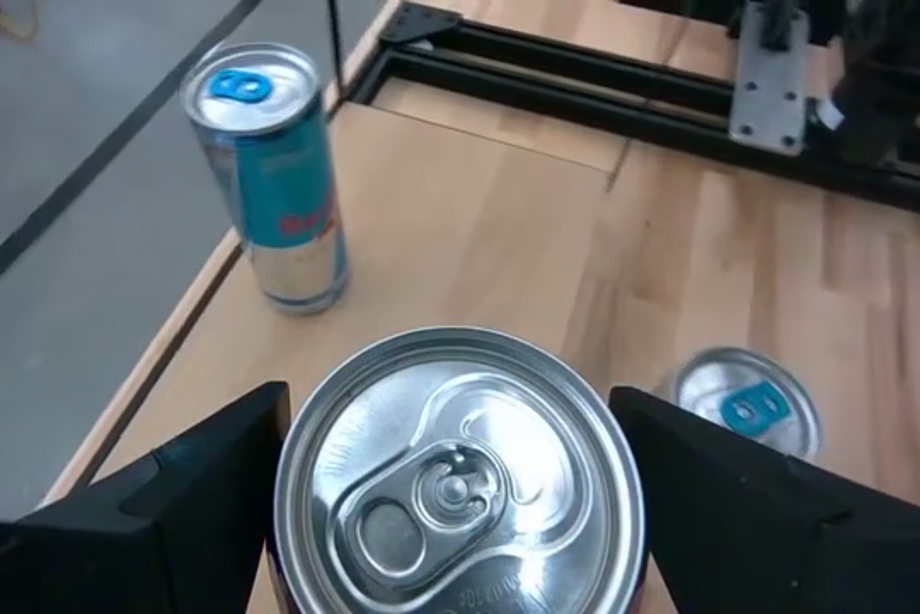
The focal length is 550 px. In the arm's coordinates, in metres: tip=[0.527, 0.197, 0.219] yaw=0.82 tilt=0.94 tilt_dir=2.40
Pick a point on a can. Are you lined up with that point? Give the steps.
Can: at (249, 92)
Spot straight below the gripper: (451, 408)
Error right in the image: about -0.067 m
Error up in the image: about 0.141 m
Image right, in the arm's axes = (cos(yaw), sin(yaw)) = (cos(0.82), sin(0.82)) = (0.682, 0.731)
Image up, in the arm's axes = (-sin(yaw), cos(yaw)) = (-0.731, 0.682)
Move = error right * image right + error up * image up = -0.067 * (0.682, 0.731) + 0.141 * (-0.731, 0.682) = (-0.149, 0.047) m
Target = tip + move = (0.527, 0.197) + (-0.149, 0.047) = (0.378, 0.244) m
Distance to move = sqrt((-0.149)^2 + 0.047^2) = 0.156 m
Lined up (within 0.02 m)? 0.156 >= 0.02, so no
